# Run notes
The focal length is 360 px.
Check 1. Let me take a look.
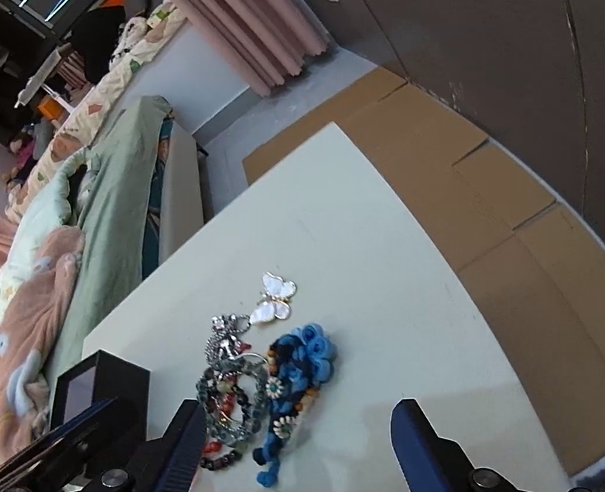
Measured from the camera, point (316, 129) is 1.28 m away.
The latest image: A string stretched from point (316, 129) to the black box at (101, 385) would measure 1.18 m.
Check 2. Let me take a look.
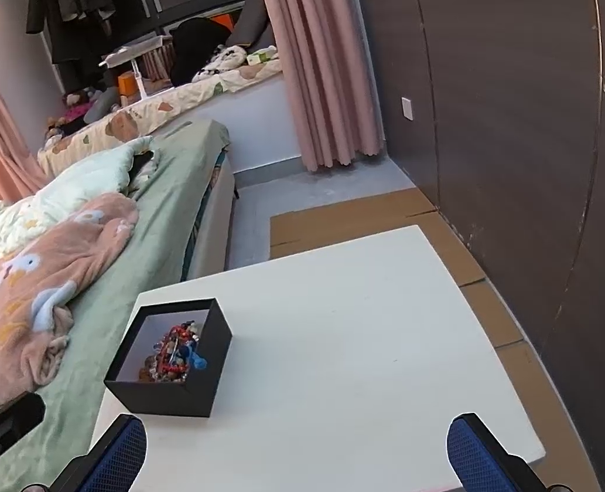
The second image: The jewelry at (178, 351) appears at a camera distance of 0.35 m.
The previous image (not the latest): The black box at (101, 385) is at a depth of 0.26 m.
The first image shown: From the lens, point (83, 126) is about 1.53 m away.
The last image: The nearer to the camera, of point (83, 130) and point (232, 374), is point (232, 374).
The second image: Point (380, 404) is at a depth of 0.30 m.
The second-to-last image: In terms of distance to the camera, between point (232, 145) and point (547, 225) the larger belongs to point (232, 145).
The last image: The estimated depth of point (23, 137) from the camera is 1.69 m.
